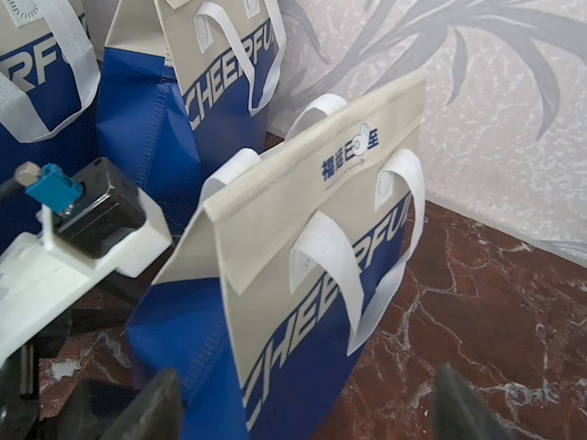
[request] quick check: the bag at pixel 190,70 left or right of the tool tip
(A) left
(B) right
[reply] (A)
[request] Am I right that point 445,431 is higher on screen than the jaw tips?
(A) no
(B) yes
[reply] (A)
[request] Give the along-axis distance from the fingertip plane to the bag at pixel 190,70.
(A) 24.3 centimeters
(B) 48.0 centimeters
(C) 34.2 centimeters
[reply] (A)
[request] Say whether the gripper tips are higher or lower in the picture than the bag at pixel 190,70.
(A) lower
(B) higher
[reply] (A)
